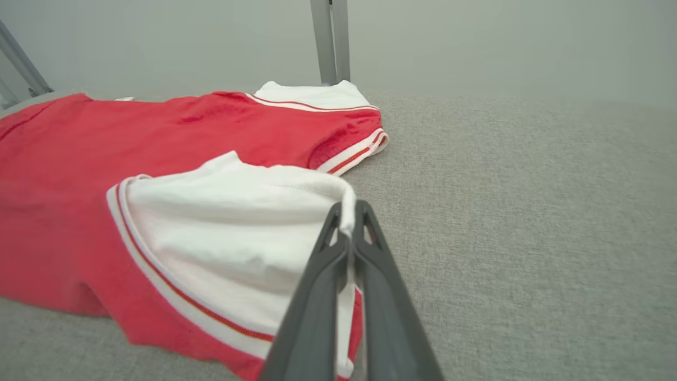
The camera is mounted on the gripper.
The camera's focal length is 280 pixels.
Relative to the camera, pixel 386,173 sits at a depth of 224 millimetres.
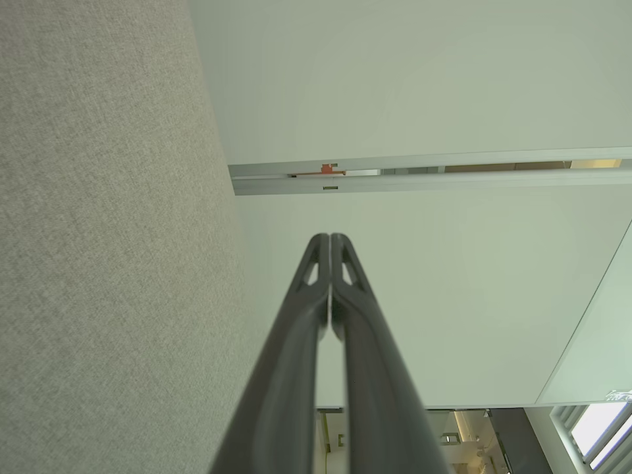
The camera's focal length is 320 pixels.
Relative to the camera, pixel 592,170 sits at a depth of 693 millimetres.
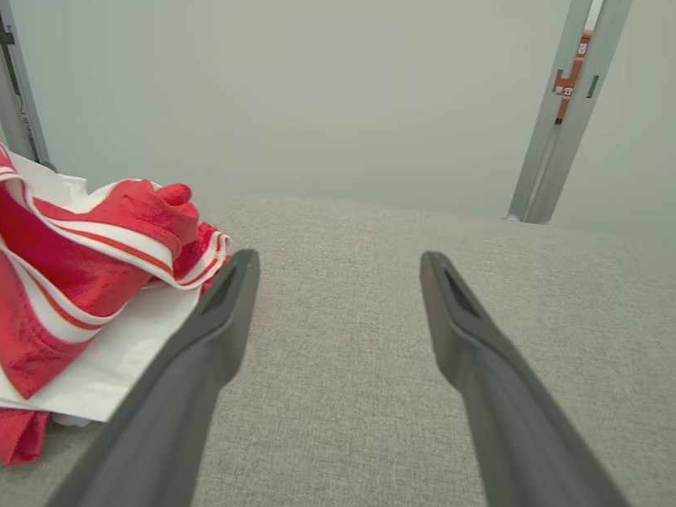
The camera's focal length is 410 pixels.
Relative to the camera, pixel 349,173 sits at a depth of 777 millimetres.
